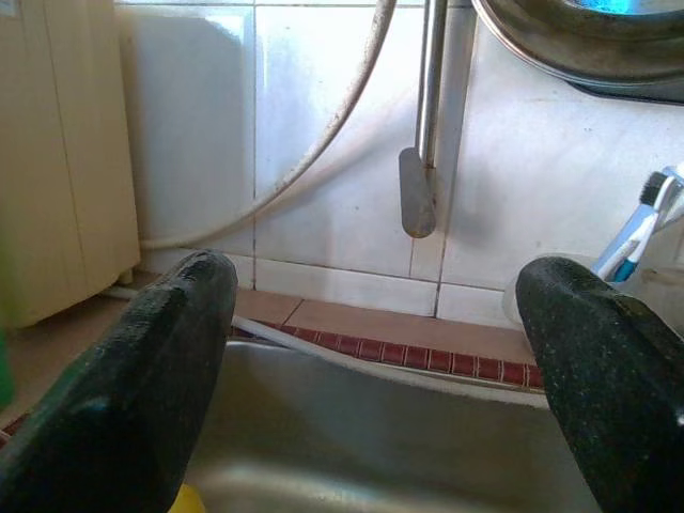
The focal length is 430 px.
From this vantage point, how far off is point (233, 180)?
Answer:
approx. 42.3 cm
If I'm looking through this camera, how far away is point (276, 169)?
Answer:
approx. 41.1 cm
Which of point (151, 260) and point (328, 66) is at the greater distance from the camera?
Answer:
point (151, 260)
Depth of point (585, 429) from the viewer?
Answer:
approx. 7.5 cm
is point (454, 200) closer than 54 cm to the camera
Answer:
yes
